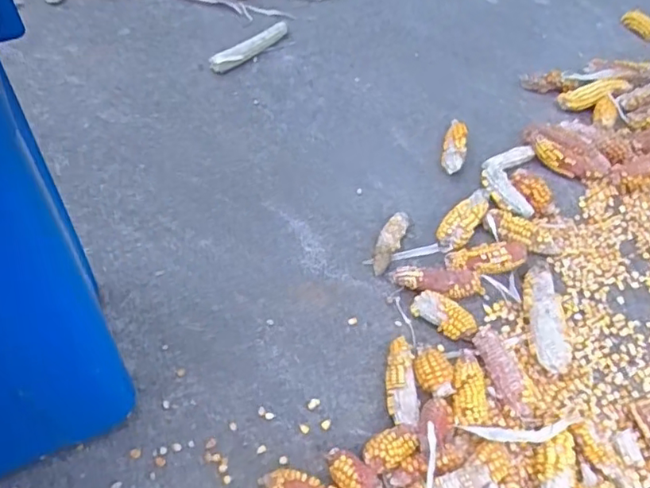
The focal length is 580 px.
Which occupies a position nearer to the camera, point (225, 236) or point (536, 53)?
point (225, 236)

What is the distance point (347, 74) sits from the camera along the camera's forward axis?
41.96 inches

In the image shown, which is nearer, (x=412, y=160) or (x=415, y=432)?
(x=415, y=432)

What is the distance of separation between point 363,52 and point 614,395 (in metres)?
0.775

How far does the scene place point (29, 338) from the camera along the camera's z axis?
0.456m

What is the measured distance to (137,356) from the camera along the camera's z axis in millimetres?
641

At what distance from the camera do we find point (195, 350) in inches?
25.80

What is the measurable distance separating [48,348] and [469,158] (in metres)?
0.638

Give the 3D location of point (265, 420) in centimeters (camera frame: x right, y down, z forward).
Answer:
(-6.3, 18.6, 60.5)

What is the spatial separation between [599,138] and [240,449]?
714mm

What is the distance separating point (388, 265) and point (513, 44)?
0.644 metres

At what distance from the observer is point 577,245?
773 millimetres

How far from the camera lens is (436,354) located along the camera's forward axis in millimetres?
641

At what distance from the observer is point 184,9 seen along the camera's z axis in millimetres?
1149

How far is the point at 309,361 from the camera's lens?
650mm

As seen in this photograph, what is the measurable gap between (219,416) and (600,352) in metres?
0.441

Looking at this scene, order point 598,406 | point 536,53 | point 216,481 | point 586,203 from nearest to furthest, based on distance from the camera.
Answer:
point 216,481 → point 598,406 → point 586,203 → point 536,53

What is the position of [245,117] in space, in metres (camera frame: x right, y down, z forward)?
(-0.128, -0.206, 0.933)

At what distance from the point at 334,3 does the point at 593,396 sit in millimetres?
968

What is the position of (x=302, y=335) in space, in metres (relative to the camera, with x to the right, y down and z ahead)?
(-0.027, 0.106, 0.673)

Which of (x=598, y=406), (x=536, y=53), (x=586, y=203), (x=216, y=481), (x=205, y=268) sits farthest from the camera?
(x=536, y=53)

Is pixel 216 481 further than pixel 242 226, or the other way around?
pixel 242 226

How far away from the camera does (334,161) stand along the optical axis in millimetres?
883
